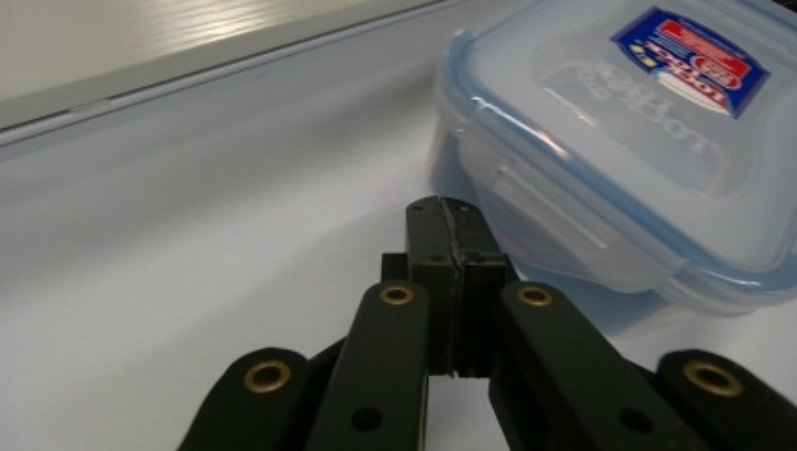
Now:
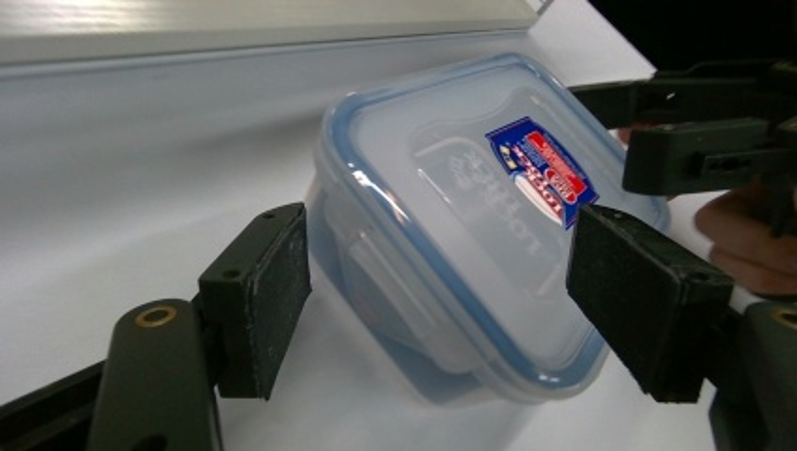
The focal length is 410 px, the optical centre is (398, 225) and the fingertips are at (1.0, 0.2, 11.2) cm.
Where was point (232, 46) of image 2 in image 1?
[323, 31]
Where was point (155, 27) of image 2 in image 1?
[251, 28]
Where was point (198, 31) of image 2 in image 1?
[289, 23]
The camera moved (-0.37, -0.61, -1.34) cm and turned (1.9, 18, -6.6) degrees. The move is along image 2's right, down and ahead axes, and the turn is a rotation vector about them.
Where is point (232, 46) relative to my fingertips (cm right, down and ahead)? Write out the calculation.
Same point in image 1: (323, 31)
Lens distortion: small
Without the rotation = (323, 31) rotated by (-1.9, -18, 6.6) degrees = (205, 12)
Disparity in y = 12 - 46 = -34 px
Pixels from centre = 12 - 225 = -213 px
Depth = (focal length * move down - pixels from centre * move ahead) / disparity = (410 * (-0.61) - (-213) * (-1.34)) / (-34) = (-250.1 - 285.42) / (-34) = -535.52 / (-34) = 15.8 cm
Right of the camera: about -6.4 cm
Down from the camera: about -7.0 cm
From the fingertips = (right, down, depth) - fingertips = (-6.4, -7.0, 15.8) - (1.0, 0.2, 11.2) = (-7.4, -7.2, 4.6) cm
Would the fingertips close on that exact spot? no
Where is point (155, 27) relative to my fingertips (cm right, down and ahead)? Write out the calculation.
Same point in image 1: (251, 28)
Lens distortion: small
Without the rotation = (251, 28) rotated by (-1.9, -18, 6.6) degrees = (115, -14)
Disparity in y = -14 - 27 = -41 px
Pixels from centre = -14 - 225 = -239 px
Depth = (focal length * move down - pixels from centre * move ahead) / disparity = (410 * (-0.61) - (-239) * (-1.34)) / (-41) = (-250.1 - 320.26) / (-41) = -570.36 / (-41) = 13.9 cm
Right of the camera: about -8.4 cm
Down from the camera: about -6.8 cm
From the fingertips = (right, down, depth) - fingertips = (-8.4, -6.8, 13.9) - (1.0, 0.2, 11.2) = (-9.4, -7.0, 2.7) cm
Would the fingertips close on that exact spot? no
